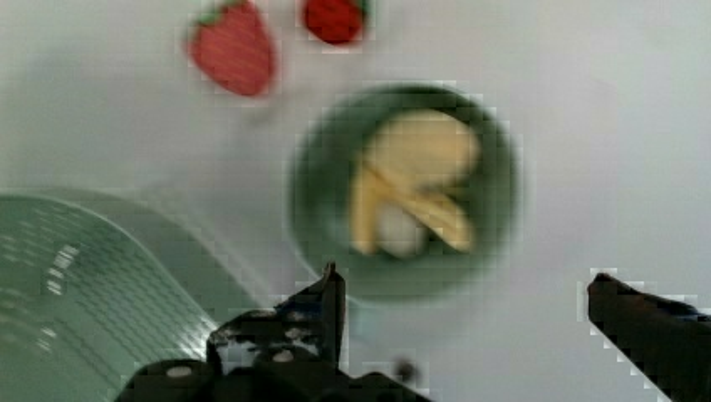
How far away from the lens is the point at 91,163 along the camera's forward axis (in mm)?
357

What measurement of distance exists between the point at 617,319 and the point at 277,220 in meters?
0.230

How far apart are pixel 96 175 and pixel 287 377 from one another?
314mm

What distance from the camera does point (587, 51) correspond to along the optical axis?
34.5 cm

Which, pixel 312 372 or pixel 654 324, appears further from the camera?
pixel 654 324

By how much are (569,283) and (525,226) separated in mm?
44

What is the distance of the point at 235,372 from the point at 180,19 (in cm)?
32.9

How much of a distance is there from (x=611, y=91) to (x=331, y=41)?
18.9 cm

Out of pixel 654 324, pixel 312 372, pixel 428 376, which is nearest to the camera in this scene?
pixel 312 372

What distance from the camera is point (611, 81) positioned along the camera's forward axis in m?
0.341

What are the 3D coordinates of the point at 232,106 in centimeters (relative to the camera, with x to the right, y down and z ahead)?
(-9.1, -6.2, 35.7)

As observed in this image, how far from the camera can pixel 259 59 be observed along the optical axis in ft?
1.106

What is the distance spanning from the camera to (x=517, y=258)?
0.328 m

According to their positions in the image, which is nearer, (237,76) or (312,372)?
(312,372)

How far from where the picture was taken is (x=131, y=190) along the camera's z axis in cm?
35.2

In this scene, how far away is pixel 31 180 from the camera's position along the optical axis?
357 millimetres

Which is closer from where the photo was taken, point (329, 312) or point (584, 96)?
point (329, 312)

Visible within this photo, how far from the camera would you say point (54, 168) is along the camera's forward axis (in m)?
0.358

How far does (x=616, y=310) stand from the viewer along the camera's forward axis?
147mm

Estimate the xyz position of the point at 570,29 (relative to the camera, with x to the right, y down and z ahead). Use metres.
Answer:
(0.139, -0.112, 0.348)

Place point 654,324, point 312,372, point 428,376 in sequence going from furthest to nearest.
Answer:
point 428,376 → point 654,324 → point 312,372

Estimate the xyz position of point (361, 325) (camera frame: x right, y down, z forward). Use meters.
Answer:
(-0.002, 0.082, 0.327)

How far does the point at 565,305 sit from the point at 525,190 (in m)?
0.076
